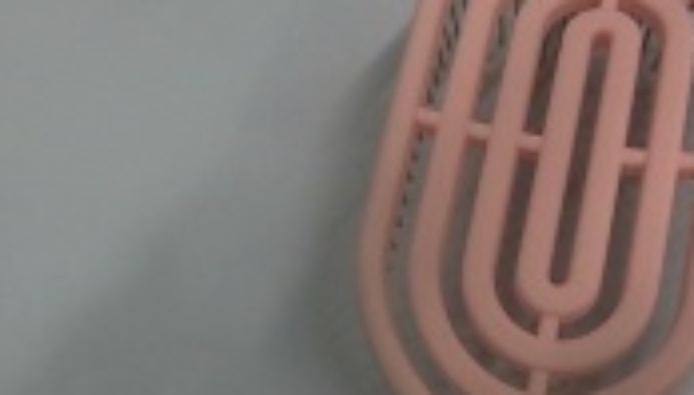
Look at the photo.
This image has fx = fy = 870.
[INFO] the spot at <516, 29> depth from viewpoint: 17.2 centimeters
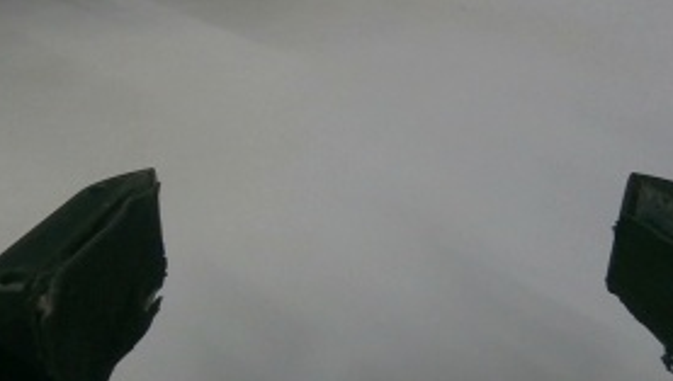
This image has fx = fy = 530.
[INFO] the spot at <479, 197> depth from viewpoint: 19.8 centimeters
